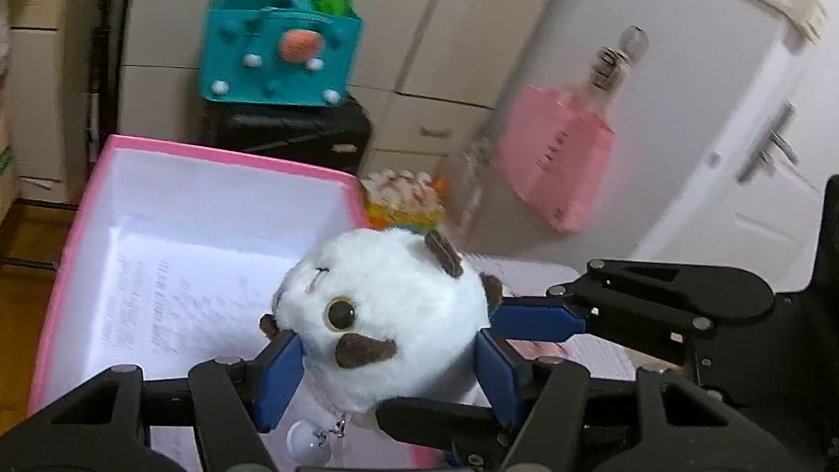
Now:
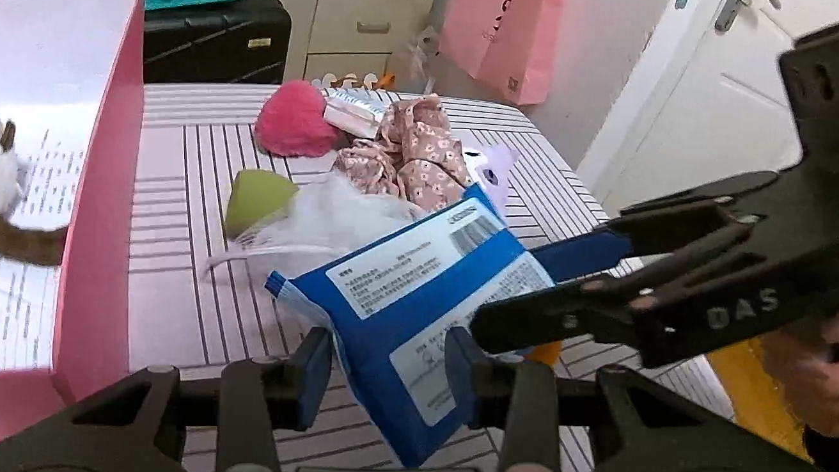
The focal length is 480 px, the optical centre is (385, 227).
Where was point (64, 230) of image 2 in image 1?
hidden
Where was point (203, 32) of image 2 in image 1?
[296, 133]
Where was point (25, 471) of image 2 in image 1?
on the gripper
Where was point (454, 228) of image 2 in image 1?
hidden
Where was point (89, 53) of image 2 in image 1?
[287, 221]
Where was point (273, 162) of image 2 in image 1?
hidden
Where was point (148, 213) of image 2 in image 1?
hidden
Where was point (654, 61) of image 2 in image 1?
[681, 208]
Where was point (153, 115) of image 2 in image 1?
hidden
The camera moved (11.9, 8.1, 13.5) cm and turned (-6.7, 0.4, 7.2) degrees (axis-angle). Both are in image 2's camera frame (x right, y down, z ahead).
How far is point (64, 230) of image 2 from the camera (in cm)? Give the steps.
In image 1: hidden, so can't triangulate
Depth ≈ 22.2 cm
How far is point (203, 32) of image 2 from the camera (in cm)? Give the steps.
In image 1: (296, 133)
Lens distortion: too large to triangulate
Depth ≈ 76.7 cm
